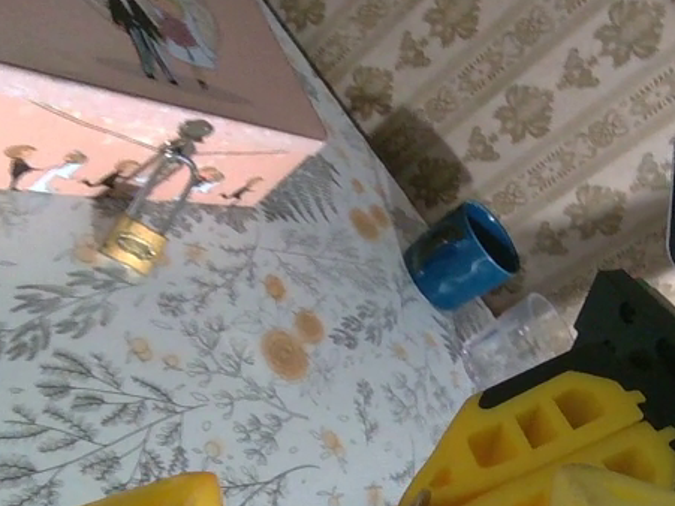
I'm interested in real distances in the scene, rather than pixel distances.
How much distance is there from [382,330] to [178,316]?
20.3cm

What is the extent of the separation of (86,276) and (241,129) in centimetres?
12.4

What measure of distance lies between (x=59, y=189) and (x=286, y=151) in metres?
0.146

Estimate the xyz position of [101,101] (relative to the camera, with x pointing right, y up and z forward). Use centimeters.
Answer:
(-11.4, 7.3, 29.2)

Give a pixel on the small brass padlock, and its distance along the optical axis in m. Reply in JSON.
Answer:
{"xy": [133, 241], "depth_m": 0.339}

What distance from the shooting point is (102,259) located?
1.118ft

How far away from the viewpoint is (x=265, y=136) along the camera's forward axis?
1.255 ft

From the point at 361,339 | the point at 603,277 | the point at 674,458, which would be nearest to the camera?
the point at 674,458

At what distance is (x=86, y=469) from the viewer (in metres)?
0.267

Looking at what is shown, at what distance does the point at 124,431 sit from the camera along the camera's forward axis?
0.291m

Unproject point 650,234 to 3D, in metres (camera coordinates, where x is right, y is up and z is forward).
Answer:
(0.356, 0.022, 0.641)

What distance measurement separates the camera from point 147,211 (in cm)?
38.7

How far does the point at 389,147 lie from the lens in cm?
75.7

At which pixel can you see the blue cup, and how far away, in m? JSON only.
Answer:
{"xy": [460, 258], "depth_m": 0.552}

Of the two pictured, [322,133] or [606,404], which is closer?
[606,404]

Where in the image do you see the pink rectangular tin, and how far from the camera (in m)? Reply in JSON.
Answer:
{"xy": [87, 59], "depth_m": 0.292}

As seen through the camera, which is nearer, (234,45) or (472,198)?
(234,45)

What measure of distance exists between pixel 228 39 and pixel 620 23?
1.425ft

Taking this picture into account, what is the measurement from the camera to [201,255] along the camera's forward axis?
15.73 inches

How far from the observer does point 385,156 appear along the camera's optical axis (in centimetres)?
76.3

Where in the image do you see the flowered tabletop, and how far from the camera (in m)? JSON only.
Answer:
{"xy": [192, 419], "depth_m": 0.321}
